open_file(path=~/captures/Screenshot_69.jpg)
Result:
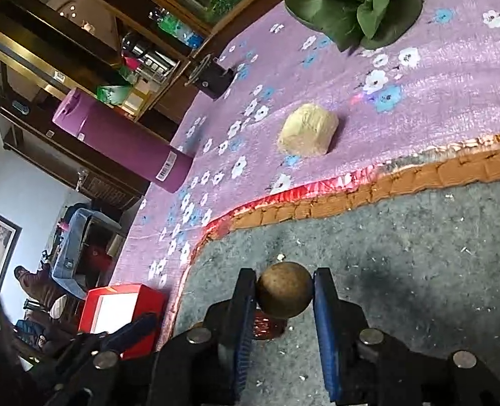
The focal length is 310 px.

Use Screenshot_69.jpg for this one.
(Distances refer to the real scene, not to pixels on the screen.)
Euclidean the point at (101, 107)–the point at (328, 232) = 36.0 cm
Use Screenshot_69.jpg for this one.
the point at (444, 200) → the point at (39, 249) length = 552.8 cm
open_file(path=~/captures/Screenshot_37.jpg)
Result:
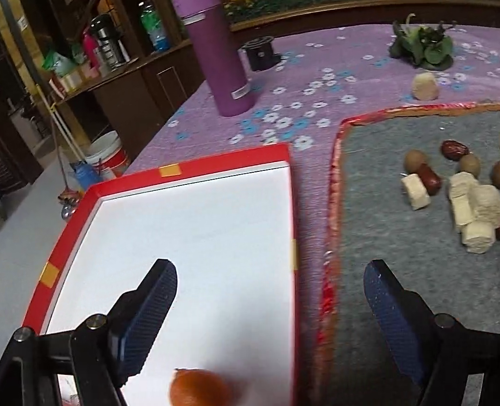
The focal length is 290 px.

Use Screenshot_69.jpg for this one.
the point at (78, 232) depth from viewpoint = 335.8 cm
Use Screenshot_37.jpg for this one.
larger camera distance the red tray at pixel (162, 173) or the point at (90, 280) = The red tray at pixel (162, 173)
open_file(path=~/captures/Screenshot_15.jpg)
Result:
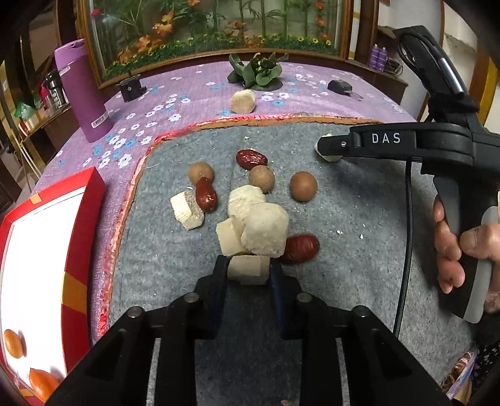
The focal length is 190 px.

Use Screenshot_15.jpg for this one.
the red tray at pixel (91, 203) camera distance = 14.1 cm
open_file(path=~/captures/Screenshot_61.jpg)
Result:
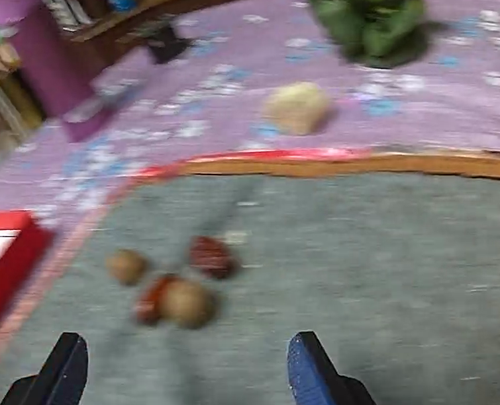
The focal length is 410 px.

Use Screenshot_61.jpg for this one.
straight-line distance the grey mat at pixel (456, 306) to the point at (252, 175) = 15.4 cm
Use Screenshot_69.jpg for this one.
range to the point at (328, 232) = 17.5 cm
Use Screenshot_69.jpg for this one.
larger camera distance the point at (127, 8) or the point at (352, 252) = The point at (127, 8)
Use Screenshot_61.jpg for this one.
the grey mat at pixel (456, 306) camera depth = 15.8 cm
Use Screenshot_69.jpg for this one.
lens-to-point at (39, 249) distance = 423.5 cm
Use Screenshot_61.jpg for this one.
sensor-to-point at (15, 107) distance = 199.2 cm
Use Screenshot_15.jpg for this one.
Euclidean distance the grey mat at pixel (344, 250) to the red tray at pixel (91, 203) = 22.8 cm
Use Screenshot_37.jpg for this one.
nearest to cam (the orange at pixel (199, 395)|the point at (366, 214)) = The orange at pixel (199, 395)
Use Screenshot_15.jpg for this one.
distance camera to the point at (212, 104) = 28.9 cm
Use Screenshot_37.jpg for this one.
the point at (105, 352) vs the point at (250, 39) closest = The point at (105, 352)
